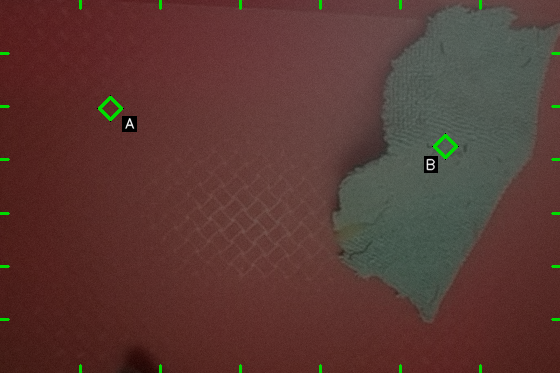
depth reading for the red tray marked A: 0.27 m
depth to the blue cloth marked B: 0.24 m
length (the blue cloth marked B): 0.15 m
